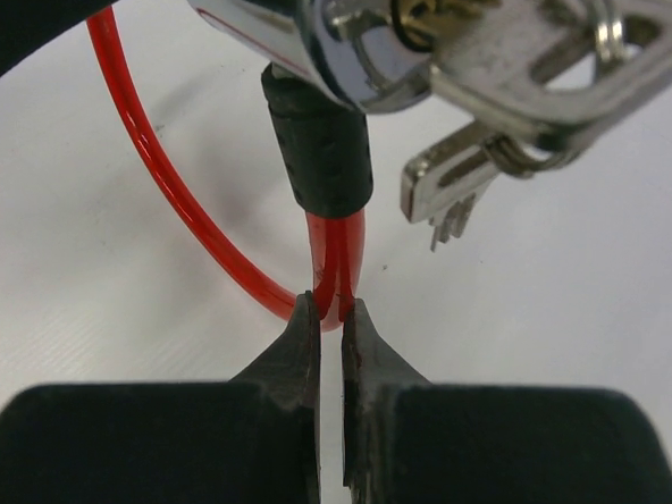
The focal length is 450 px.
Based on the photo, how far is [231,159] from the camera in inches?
11.19

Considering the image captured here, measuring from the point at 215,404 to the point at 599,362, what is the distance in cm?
28.3

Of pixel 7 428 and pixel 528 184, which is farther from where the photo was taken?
pixel 528 184

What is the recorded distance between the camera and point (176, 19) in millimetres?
327

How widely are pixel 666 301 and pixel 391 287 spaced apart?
0.589 feet

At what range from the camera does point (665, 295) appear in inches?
11.05

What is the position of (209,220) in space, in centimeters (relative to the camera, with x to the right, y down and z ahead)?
(-6.6, -1.6, 23.0)

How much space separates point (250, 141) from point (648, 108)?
0.31 meters

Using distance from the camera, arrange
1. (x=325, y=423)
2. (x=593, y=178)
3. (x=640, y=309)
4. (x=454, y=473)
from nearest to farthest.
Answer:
(x=454, y=473) < (x=325, y=423) < (x=640, y=309) < (x=593, y=178)

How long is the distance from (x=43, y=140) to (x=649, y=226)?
1.316 ft

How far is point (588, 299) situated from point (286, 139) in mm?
252

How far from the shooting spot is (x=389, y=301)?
0.26 m

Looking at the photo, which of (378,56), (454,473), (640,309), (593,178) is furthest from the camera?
(593,178)

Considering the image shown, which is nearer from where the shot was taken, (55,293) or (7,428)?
(7,428)

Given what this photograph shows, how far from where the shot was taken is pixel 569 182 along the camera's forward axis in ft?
1.01

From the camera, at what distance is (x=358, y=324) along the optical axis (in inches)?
4.57

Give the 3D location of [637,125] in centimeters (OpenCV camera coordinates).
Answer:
(23.1, -9.7, 33.8)

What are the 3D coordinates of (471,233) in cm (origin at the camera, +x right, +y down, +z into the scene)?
(8.6, -1.2, 28.3)

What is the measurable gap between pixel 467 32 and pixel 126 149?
0.879 feet

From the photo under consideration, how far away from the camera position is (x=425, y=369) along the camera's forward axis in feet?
0.80

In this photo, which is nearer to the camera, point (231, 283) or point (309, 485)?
point (309, 485)

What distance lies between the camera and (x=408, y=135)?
1.010ft

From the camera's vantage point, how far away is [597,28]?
0.182 ft
